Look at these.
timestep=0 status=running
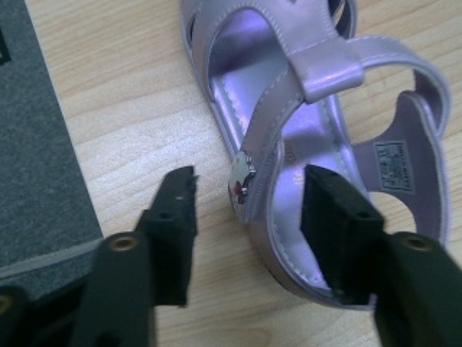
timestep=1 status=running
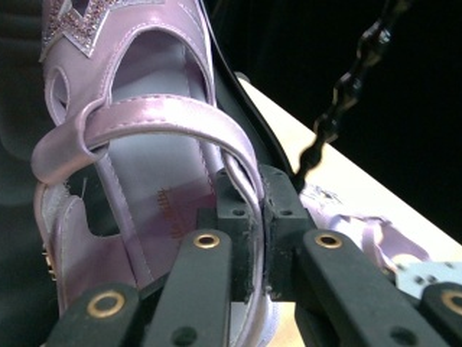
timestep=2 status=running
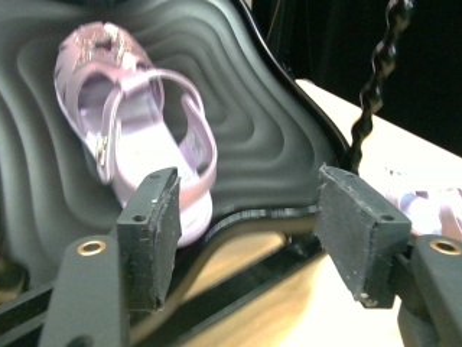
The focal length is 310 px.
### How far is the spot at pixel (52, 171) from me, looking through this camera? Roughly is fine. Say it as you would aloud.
twenty-two centimetres

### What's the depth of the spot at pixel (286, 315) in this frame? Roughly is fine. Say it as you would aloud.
twenty-eight centimetres

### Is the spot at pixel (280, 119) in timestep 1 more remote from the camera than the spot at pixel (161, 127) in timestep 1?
yes

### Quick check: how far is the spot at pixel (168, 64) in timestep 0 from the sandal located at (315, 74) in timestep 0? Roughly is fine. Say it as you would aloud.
ten centimetres

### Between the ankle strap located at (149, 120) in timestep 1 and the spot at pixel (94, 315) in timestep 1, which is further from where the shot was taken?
the ankle strap located at (149, 120) in timestep 1

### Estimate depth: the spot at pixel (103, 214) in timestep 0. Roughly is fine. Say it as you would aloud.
fifteen centimetres

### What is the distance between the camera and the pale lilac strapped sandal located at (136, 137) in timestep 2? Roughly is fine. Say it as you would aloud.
twenty-one centimetres

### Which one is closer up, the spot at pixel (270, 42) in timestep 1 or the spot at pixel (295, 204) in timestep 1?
the spot at pixel (295, 204) in timestep 1

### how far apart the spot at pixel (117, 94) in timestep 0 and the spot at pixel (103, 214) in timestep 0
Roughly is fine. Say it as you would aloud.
six centimetres

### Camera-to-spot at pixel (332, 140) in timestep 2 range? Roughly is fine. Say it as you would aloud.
twenty-eight centimetres

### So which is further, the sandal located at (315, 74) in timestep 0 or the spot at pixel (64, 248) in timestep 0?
the spot at pixel (64, 248) in timestep 0

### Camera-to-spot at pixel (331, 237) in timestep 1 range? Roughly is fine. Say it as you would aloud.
eight centimetres

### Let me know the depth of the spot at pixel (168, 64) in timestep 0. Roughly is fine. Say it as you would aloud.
sixteen centimetres

